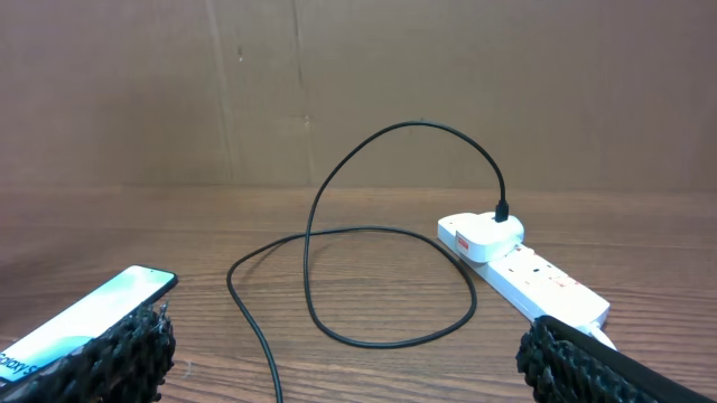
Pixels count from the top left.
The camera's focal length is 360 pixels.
<question>What's the camera depth reading for pixel (x=383, y=380)? In mm, please. Digits only.</question>
<answer>291</answer>
<question>What's the camera depth reading for pixel (x=388, y=213)? In mm, please. Digits only.</question>
<answer>548</answer>
<question>What's the camera depth reading for pixel (x=620, y=301)? In mm, please. Digits only.</question>
<answer>354</answer>
<question>What's the camera depth reading for pixel (x=483, y=329)? In mm, please. Digits only.</question>
<answer>332</answer>
<question>What's the camera depth reading for pixel (x=27, y=320)? In mm, please. Digits only.</question>
<answer>376</answer>
<question>What's the camera depth reading for pixel (x=193, y=239)? In mm, please. Digits only.</question>
<answer>509</answer>
<question>Quick one: depth of pixel (x=109, y=233)? In mm, please. Digits only.</question>
<answer>536</answer>
<question>What is the distance between pixel (x=27, y=320) and pixel (x=483, y=329), measured point to point? In mm, please. Digits only.</question>
<answer>461</answer>
